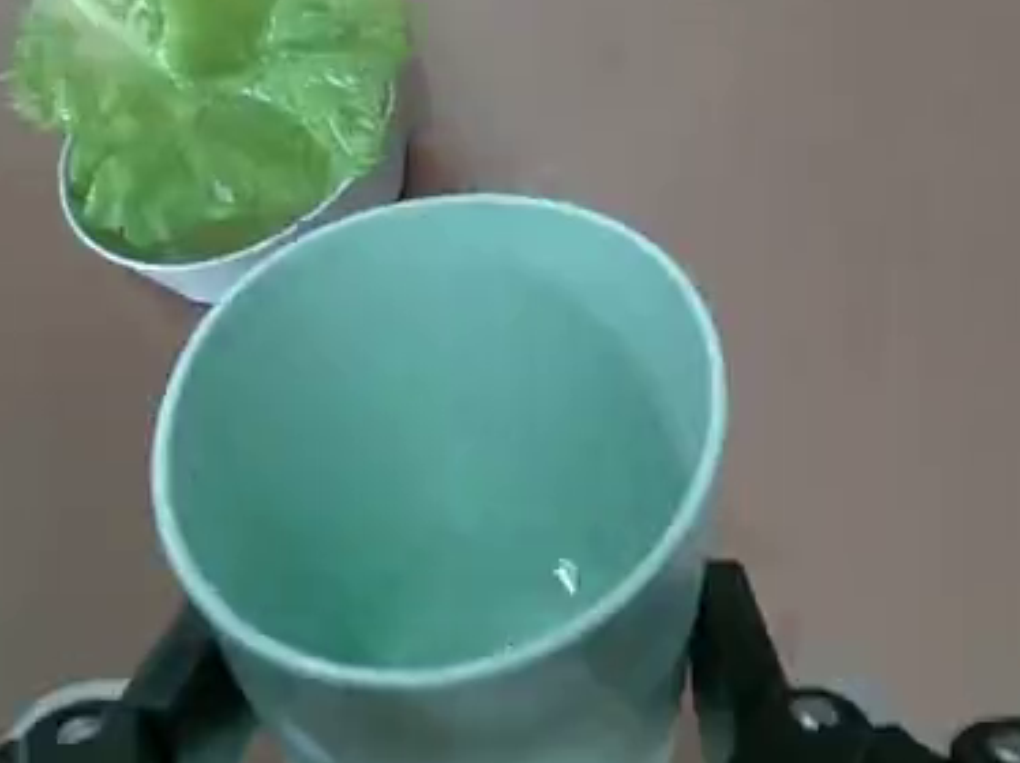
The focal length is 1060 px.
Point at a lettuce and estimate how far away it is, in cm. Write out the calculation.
Location: (214, 72)
Endpoints: (57, 131), (407, 37)
Apparent size = √((407 − 57)² + (131 − 37)²) = 362 px
Actual size ≈ 12.6 cm
Depth = focal length × actual size / apparent size = 1060 × 12.6 / 362 = 36.9 cm
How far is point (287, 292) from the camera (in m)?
0.145
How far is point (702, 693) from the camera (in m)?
0.128
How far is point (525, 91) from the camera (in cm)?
39.2
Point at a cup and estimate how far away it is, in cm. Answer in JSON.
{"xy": [443, 426], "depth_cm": 17.0}
